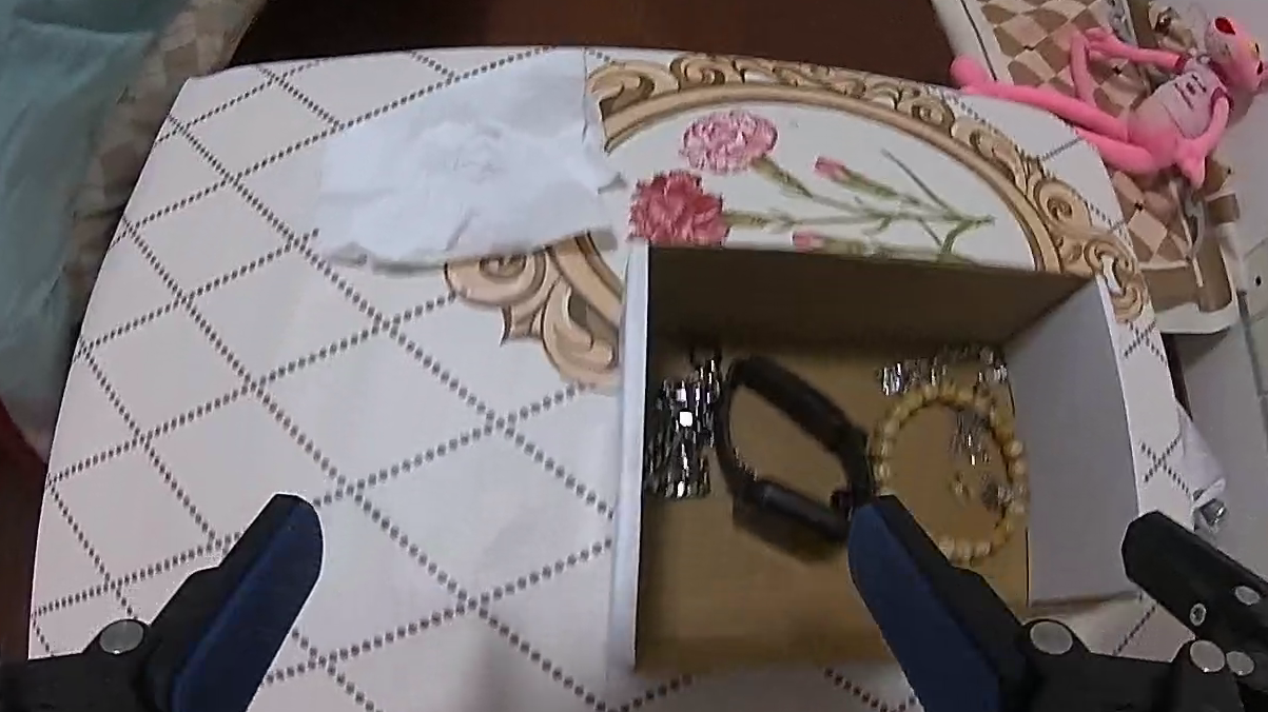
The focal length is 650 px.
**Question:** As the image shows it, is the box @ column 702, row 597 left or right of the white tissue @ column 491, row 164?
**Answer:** right

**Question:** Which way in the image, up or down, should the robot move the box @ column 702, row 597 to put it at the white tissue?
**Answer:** up

